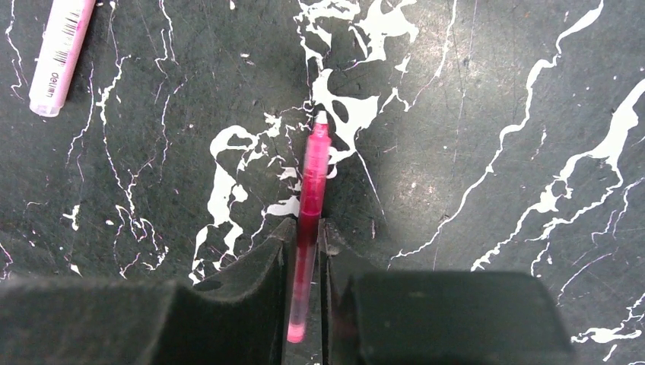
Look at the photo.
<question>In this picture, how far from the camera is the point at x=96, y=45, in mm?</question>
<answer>133 mm</answer>
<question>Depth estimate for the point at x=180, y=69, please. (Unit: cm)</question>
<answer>13.3 cm</answer>
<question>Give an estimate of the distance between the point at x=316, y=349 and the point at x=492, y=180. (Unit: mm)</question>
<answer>128 mm</answer>
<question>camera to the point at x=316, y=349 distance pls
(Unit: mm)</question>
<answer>183 mm</answer>
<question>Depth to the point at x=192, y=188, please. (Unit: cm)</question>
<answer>15.3 cm</answer>
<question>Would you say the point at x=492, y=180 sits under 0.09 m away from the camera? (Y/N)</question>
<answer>N</answer>
